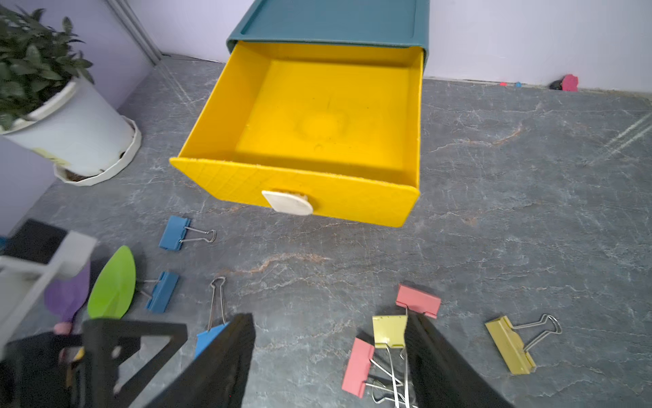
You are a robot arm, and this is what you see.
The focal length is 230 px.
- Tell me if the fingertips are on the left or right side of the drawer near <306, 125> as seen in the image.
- Right.
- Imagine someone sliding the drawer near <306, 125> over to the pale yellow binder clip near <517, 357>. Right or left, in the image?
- Right.
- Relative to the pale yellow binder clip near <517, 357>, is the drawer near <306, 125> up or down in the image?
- Up.
